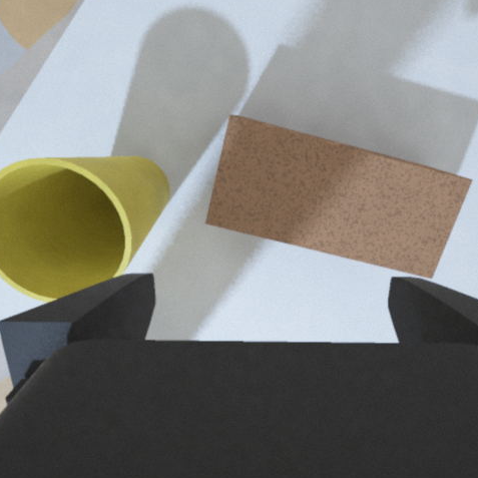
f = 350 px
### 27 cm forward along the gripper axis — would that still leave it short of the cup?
no

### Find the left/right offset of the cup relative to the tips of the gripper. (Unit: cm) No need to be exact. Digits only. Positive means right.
-13

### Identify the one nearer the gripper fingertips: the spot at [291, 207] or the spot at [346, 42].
spot at [291, 207]

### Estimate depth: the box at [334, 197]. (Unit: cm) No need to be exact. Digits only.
22

